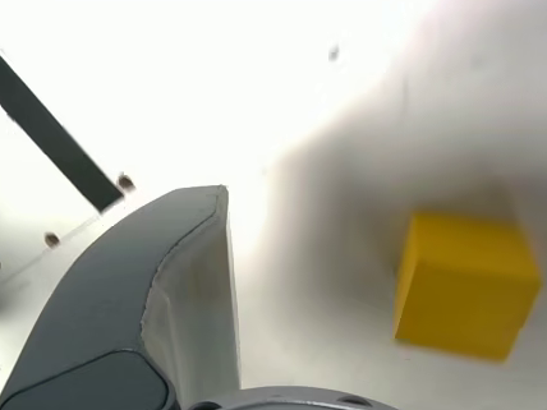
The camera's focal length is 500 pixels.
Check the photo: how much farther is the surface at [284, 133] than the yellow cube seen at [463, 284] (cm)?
around 3.0 centimetres
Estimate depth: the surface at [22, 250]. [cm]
around 27.0 centimetres
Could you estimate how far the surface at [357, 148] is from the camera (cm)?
around 20.3 centimetres
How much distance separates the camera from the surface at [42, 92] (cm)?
around 21.9 centimetres
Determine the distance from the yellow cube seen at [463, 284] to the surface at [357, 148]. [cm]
around 6.5 centimetres
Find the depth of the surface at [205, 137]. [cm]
around 21.3 centimetres
